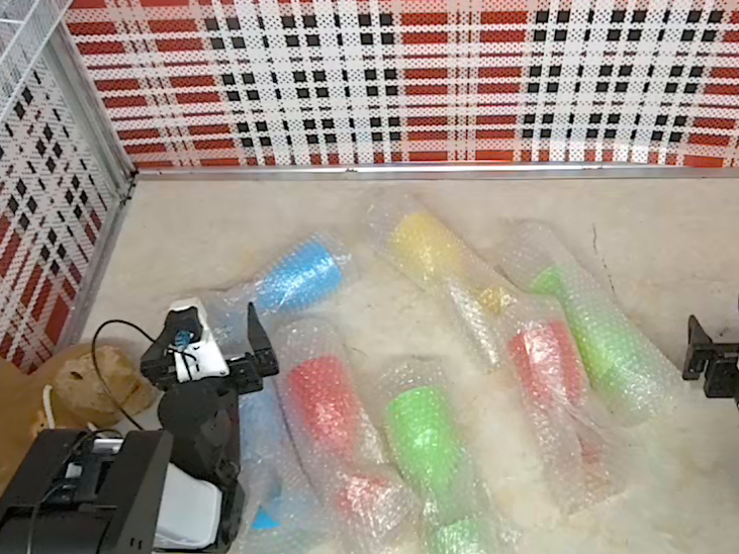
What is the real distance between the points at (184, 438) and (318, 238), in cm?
40.8
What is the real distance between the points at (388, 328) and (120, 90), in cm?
56.3
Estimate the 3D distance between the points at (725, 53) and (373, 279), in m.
0.627
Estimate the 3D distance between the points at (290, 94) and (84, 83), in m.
0.303
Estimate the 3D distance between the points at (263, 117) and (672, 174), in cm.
70.1
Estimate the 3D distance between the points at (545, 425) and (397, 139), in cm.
58.2
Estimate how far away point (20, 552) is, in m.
0.461
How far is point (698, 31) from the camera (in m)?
1.092
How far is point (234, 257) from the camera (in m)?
1.125
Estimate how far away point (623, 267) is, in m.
1.119
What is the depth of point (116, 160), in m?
1.222
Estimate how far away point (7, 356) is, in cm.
96.4
